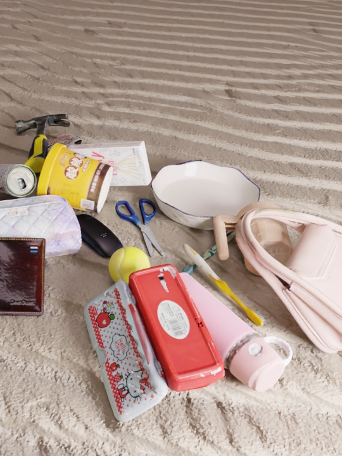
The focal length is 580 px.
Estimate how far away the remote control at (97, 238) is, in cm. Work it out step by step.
Opposite edges: (76, 215), (117, 249)
Physical span across the view: about 9.4 cm
Span in the image = sqrt((117 - 76)^2 + (249 - 215)^2) = 53 px
Distance from the camera = focal length * physical span / span in the image = 580 * 9.4 / 53 = 102.9 cm
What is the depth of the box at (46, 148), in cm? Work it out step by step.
Opposite edges: (32, 169), (78, 136)
Physical span across the view: about 12.1 cm
Span in the image = sqrt((78 - 32)^2 + (169 - 136)^2) = 57 px
Distance from the camera = focal length * physical span / span in the image = 580 * 12.1 / 57 = 123.1 cm
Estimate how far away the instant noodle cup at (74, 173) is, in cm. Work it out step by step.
Opposite edges: (42, 166), (108, 191)
Physical span across the view: about 13.3 cm
Span in the image = sqrt((108 - 42)^2 + (191 - 166)^2) = 71 px
Distance from the camera = focal length * physical span / span in the image = 580 * 13.3 / 71 = 108.6 cm
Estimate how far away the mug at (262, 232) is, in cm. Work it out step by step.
Opposite edges: (217, 252), (287, 228)
Physical span across the view: about 12.4 cm
Span in the image = sqrt((287 - 217)^2 + (252 - 228)^2) = 74 px
Distance from the camera = focal length * physical span / span in the image = 580 * 12.4 / 74 = 97.2 cm
